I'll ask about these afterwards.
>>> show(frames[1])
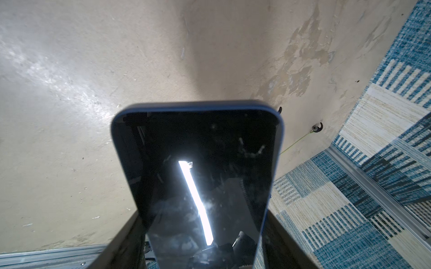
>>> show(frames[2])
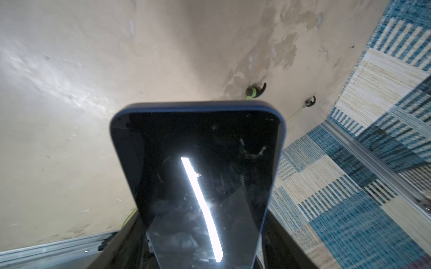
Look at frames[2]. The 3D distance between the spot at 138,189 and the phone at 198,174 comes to three centimetres.
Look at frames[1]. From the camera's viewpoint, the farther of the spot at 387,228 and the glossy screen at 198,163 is the spot at 387,228.
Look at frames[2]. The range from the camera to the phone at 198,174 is seven centimetres.
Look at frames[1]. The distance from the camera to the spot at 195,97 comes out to seventeen centimetres.
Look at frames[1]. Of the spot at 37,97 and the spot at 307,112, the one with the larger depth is the spot at 307,112.
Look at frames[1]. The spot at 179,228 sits nine centimetres from the camera.
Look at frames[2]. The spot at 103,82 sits thirteen centimetres from the camera.
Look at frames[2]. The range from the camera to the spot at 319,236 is fifty-six centimetres.
